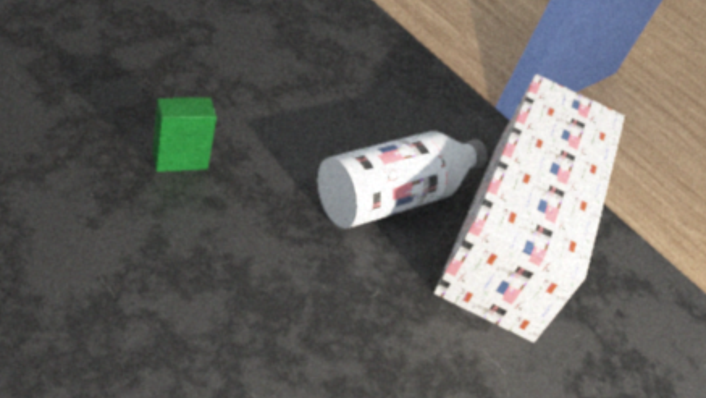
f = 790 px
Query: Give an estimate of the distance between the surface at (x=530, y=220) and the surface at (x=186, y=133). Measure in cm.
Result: about 32.3 cm
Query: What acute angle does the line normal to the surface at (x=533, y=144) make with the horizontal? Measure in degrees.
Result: about 90°
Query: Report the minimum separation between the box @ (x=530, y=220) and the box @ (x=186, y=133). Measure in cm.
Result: about 25.2 cm
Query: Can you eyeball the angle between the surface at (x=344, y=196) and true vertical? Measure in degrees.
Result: about 0°
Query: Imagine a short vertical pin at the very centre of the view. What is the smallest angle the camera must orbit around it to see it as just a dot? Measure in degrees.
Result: about 45°
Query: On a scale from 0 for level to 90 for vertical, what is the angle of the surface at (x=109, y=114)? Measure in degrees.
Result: about 0°
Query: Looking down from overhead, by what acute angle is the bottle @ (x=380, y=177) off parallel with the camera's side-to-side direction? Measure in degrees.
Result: about 32°
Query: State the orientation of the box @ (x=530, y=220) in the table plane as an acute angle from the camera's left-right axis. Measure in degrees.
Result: about 68°
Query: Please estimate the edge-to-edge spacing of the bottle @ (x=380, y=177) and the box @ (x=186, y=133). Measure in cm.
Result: about 10.5 cm
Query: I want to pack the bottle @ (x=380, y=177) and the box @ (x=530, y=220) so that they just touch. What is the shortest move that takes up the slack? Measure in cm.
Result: about 0.7 cm
